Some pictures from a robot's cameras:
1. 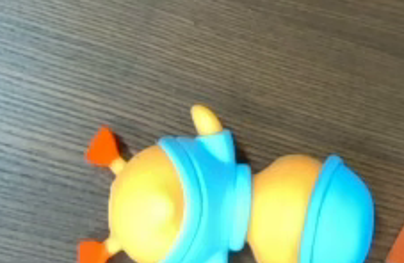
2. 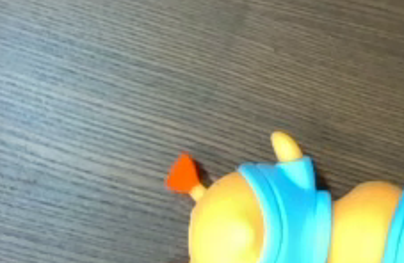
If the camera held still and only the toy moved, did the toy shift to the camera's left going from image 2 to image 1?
Yes
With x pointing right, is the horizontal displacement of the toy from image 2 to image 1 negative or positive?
Negative
